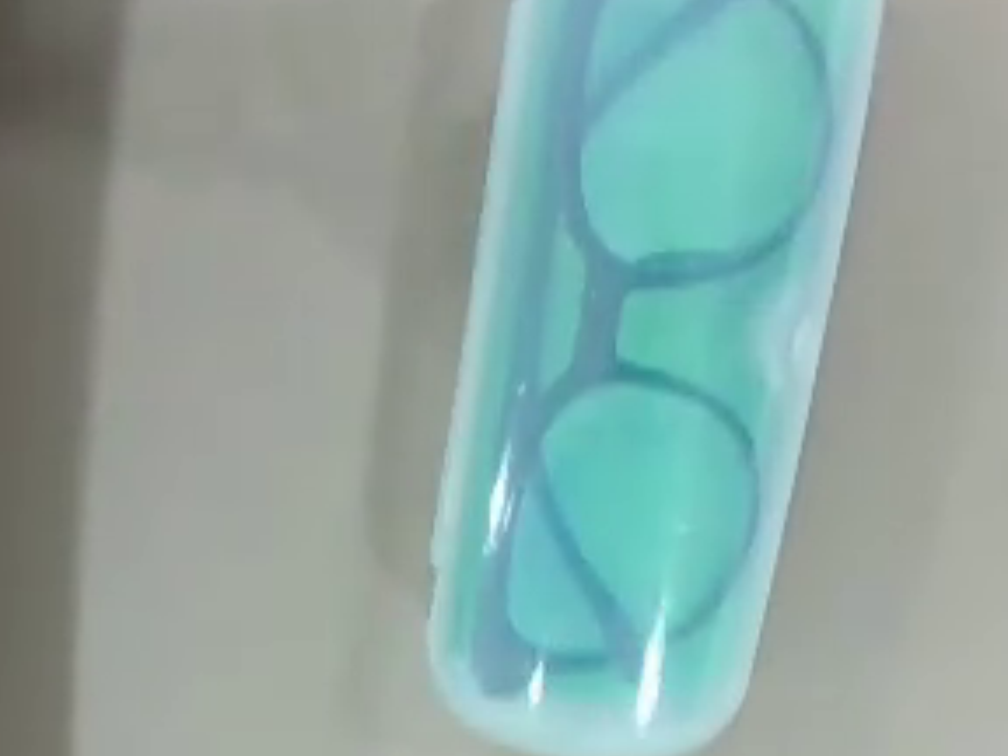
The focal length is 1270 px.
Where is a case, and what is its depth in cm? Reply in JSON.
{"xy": [656, 295], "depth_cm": 20.8}
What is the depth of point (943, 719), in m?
0.256
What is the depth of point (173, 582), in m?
0.249
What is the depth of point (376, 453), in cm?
24.0
